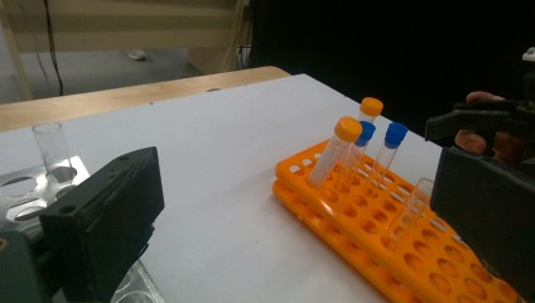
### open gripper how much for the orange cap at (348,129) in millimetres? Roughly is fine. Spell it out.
twenty millimetres

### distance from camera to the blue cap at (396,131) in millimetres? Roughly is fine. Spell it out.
two hundred thirty-five millimetres

